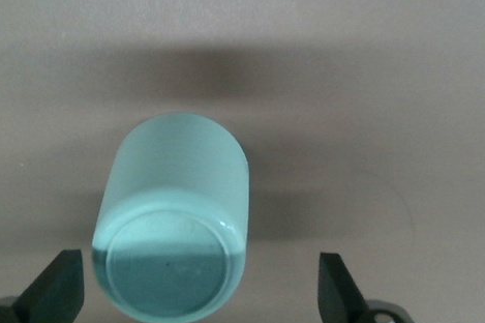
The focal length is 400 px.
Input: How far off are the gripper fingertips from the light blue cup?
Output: I estimate 0.032 m.
